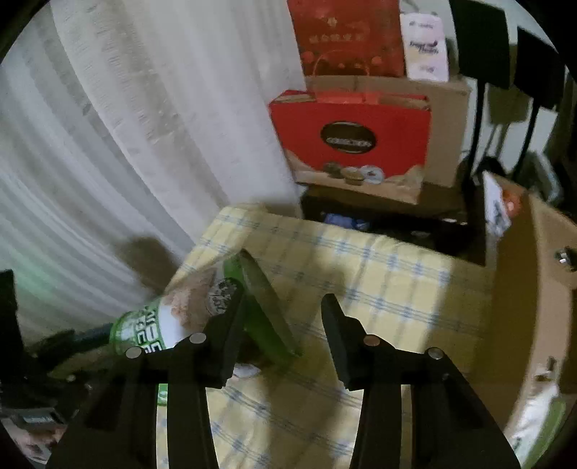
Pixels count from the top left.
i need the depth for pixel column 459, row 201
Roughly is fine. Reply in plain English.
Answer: 16 inches, roughly.
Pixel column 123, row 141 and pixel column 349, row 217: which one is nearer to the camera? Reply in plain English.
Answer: Pixel column 123, row 141.
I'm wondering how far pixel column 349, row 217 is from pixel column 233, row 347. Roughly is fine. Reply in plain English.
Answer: Close to 21 inches.
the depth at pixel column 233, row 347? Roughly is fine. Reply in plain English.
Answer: I'd say 3 inches.
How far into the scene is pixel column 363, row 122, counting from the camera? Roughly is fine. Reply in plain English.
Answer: Approximately 14 inches.
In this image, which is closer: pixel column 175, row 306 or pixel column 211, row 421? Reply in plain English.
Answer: The nearer one is pixel column 175, row 306.
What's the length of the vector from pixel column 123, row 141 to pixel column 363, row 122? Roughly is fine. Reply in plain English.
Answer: Looks like 15 inches.
